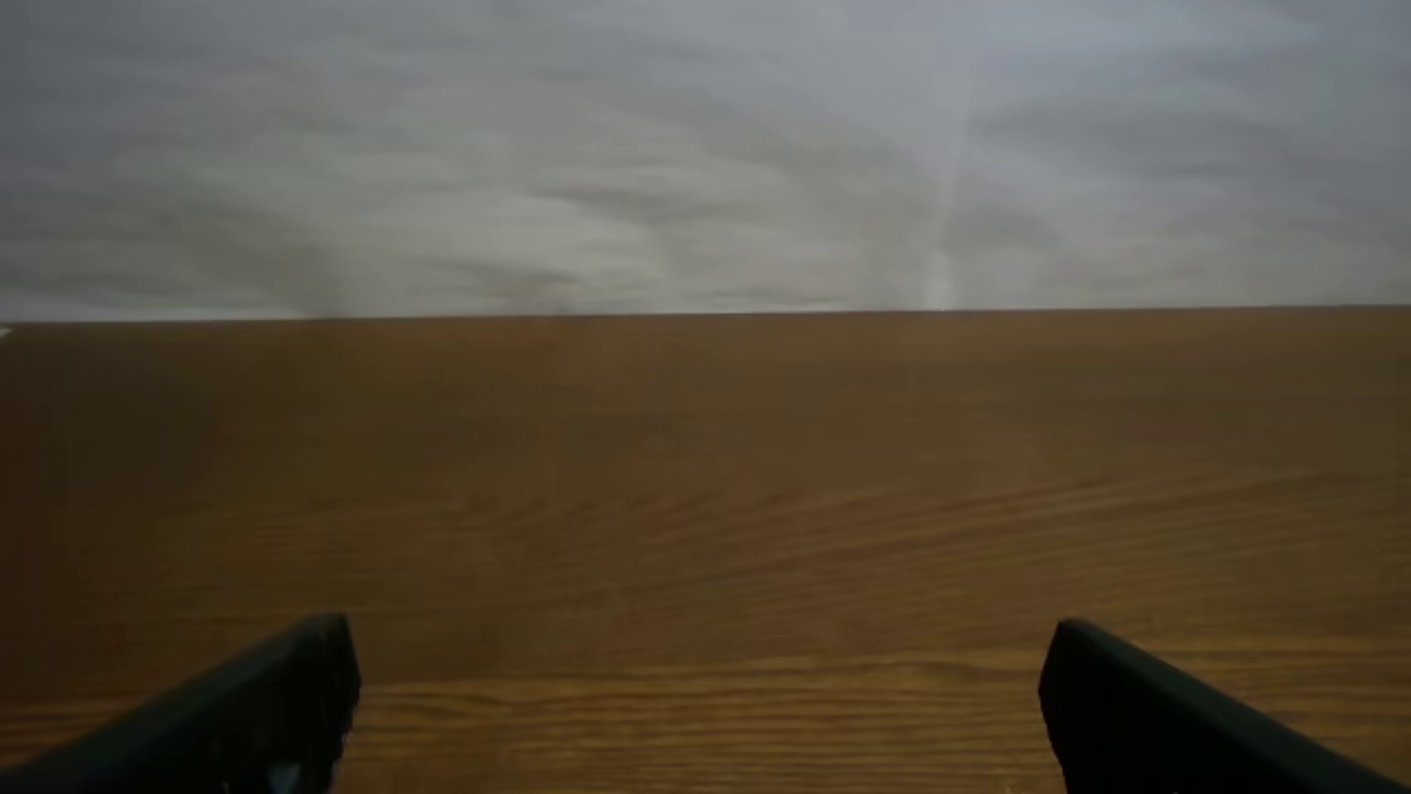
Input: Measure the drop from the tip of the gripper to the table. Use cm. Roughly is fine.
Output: The fingertips are 18cm off the table.
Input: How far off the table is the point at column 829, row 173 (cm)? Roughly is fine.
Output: Relative to the table, the height of the point at column 829, row 173 is 12cm.
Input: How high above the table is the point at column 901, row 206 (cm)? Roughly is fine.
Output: Relative to the table, the height of the point at column 901, row 206 is 10cm.
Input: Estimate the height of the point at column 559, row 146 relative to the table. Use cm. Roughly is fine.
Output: The point at column 559, row 146 is 15cm above the table.
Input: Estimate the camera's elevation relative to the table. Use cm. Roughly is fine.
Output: The camera is 25cm above the table.
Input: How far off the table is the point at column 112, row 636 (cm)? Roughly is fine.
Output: Measured up from the table, the point at column 112, row 636 is at 0cm.
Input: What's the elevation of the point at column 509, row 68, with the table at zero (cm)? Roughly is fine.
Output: Measured up from the table, the point at column 509, row 68 is at 21cm.
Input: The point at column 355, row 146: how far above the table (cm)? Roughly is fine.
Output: The point at column 355, row 146 is 15cm above the table.
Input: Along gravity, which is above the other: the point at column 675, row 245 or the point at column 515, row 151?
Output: The one that's higher is the point at column 515, row 151.
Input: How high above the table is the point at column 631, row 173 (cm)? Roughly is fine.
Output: Measured up from the table, the point at column 631, row 173 is at 13cm.
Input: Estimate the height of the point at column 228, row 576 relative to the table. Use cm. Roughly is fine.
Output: Relative to the table, the height of the point at column 228, row 576 is 0cm.
